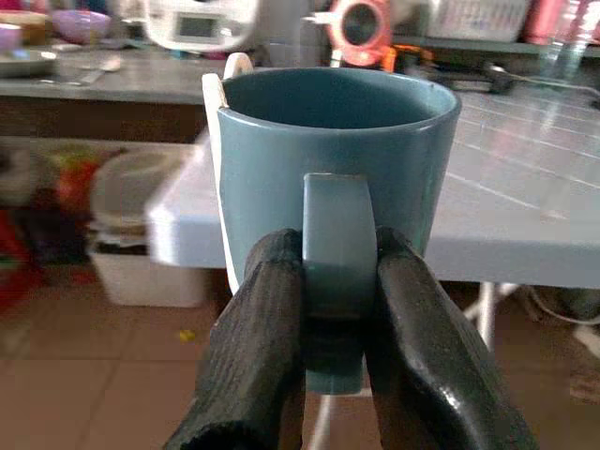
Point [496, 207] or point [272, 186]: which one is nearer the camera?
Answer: point [272, 186]
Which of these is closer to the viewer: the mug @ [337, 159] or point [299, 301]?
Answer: point [299, 301]
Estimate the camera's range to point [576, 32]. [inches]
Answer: 31.0 inches
